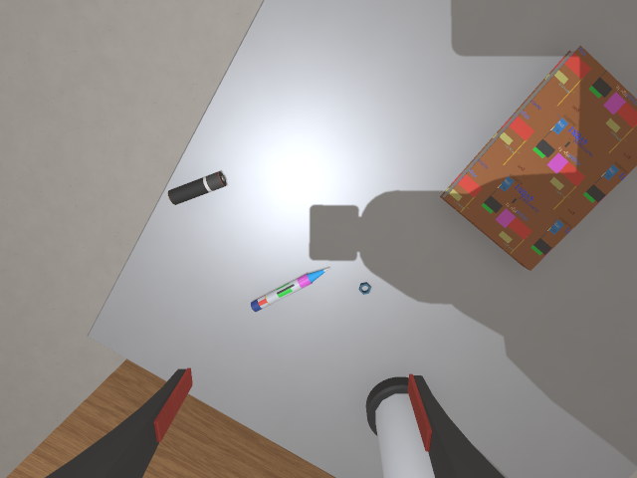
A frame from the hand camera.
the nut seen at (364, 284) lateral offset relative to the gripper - right: 5.2 cm
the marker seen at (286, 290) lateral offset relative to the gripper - left: 4.3 cm
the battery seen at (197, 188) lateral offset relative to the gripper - left: 14.1 cm
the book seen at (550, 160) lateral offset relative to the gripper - right: 24.3 cm
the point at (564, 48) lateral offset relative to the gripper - right: 25.0 cm
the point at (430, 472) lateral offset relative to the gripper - right: 10.6 cm
